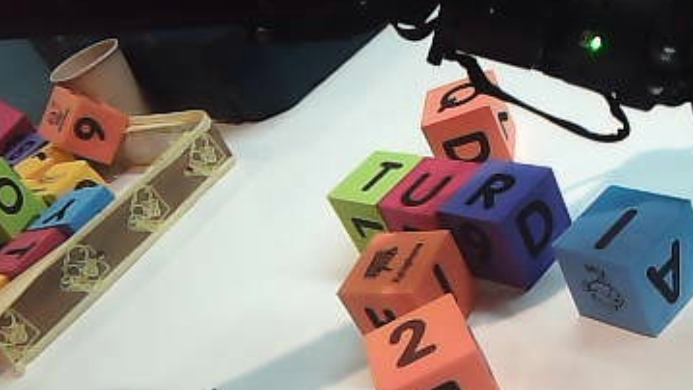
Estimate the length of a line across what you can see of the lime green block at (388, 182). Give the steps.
Actual size ≈ 6.4 cm
Endpoints: (343, 224), (416, 157)
Size in pixels = √((416 − 343)² + (224 − 157)²) = 99 px
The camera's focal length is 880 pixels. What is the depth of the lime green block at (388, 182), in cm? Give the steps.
Depth = focal length × actual size ÷ size in pixels = 880 × 6.4 ÷ 99 = 56.9 cm
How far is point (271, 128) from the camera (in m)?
0.821
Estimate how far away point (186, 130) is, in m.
0.789
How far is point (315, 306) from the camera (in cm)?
57.1
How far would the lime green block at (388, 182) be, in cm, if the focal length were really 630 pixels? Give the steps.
Depth = focal length × actual size ÷ size in pixels = 630 × 6.4 ÷ 99 = 40.7 cm
